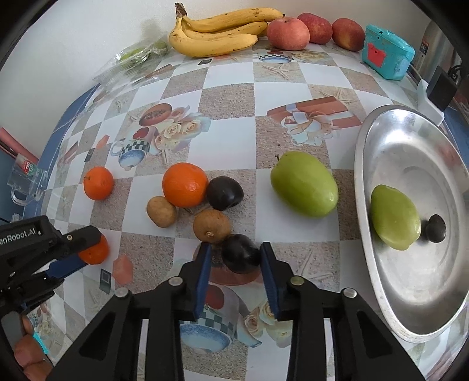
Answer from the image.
How far is the brown fruit from where the picture was taken? Approximately 12.1 cm.
How far is the dark plum from where the picture was taken? Approximately 10.8 cm.
How far is the checkered table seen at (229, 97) from where the picture was taken? Approximately 18.2 cm.
Before the grasp: does the dark plum fit within a 5.7 cm grip aperture? Answer yes or no. Yes.
Estimate the distance that separates the checkered table and the brown fruit seen at (211, 226). Approximately 15.0 cm.
